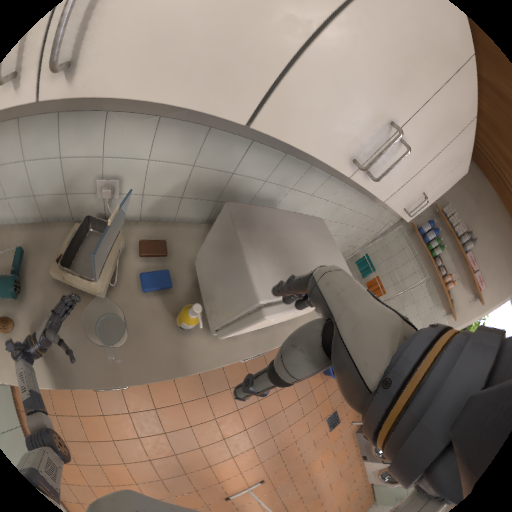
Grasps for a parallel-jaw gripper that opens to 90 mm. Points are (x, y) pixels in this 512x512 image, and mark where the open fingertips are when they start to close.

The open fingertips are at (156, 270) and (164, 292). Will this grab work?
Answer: Yes

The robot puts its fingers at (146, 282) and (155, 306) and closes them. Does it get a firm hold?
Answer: No

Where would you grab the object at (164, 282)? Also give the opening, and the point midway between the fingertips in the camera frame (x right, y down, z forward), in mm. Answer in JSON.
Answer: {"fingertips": [[155, 270], [158, 293]], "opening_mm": 89, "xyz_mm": [-339, 88, 598]}

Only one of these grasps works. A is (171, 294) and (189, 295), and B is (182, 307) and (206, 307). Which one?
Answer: B

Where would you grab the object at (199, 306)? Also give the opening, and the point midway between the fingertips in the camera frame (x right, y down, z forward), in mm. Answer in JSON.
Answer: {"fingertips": [[184, 311], [204, 313]], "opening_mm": 57, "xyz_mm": [-164, 152, 486]}

